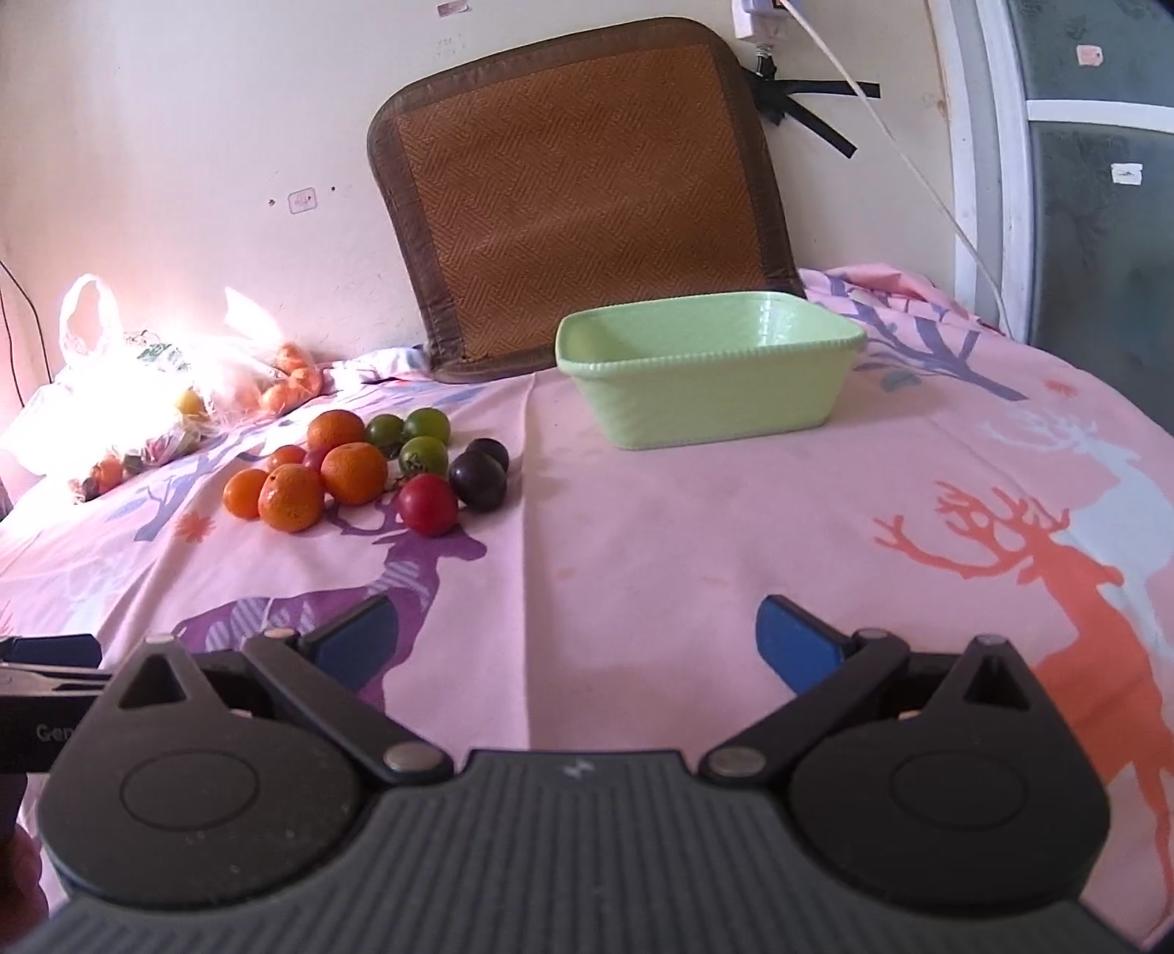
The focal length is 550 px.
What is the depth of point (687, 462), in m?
0.27
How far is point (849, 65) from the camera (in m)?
0.42
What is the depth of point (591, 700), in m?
0.16
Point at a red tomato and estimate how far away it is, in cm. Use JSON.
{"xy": [425, 501], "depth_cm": 24.2}
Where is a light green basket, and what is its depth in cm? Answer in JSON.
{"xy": [698, 369], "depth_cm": 25.4}
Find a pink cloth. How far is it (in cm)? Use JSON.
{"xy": [976, 485], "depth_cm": 21.0}
